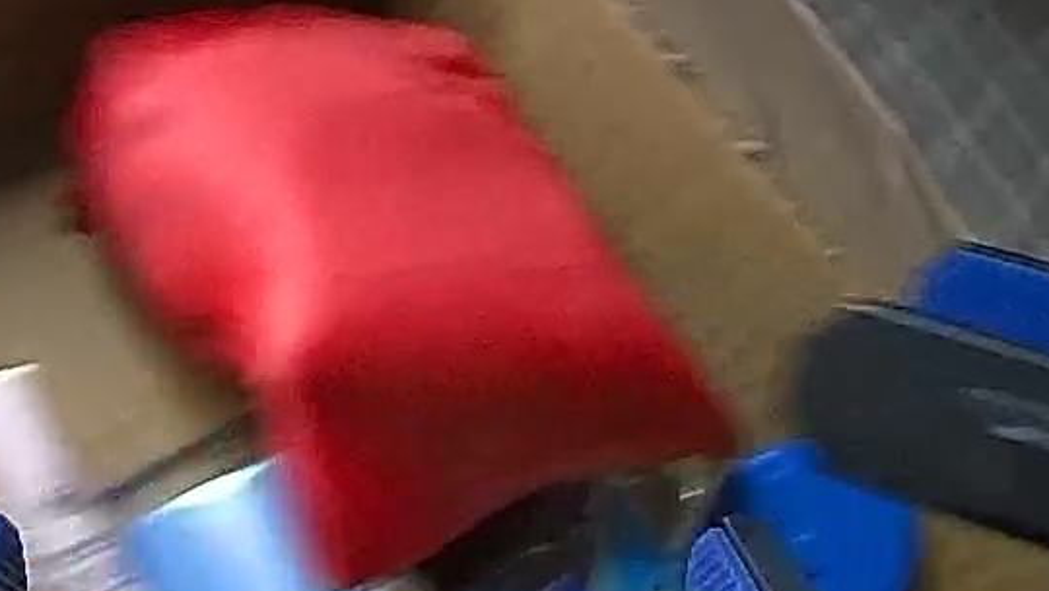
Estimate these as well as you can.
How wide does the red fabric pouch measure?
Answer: 11.1 cm
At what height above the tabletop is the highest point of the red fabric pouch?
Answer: 6.1 cm
